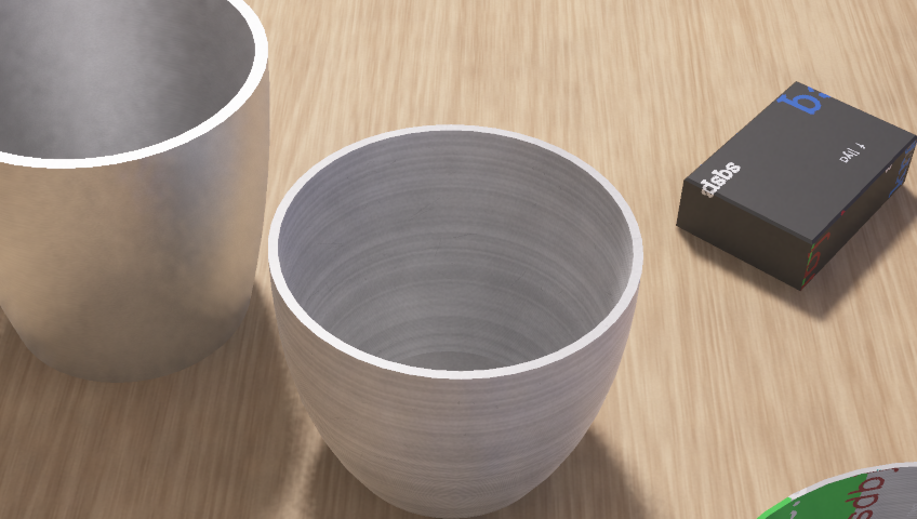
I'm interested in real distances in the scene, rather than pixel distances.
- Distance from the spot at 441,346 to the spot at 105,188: 110 millimetres
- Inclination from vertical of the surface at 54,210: 3 deg
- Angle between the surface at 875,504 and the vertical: 0 deg
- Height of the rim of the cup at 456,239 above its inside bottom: 67 millimetres
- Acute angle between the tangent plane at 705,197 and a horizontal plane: 89 deg
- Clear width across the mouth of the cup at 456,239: 83 millimetres
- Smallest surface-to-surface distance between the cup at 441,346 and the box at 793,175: 69 millimetres
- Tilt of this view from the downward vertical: 47 deg
